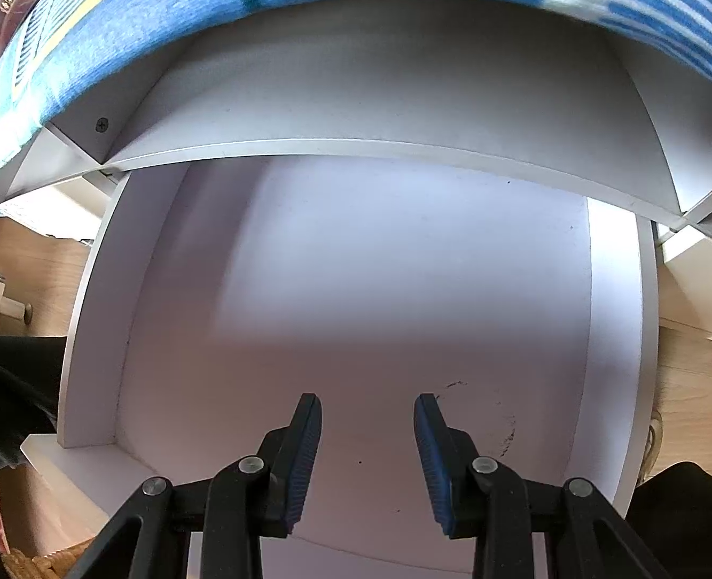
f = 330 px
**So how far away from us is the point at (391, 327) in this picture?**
241 mm.

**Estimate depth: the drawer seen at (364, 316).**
246 mm.

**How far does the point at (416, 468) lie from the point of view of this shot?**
208 mm.

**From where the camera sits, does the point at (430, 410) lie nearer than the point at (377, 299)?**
Yes.

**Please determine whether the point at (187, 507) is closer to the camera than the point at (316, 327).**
Yes.

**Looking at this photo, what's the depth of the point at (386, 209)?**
269 mm.

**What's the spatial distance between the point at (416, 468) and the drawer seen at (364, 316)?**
119 mm.

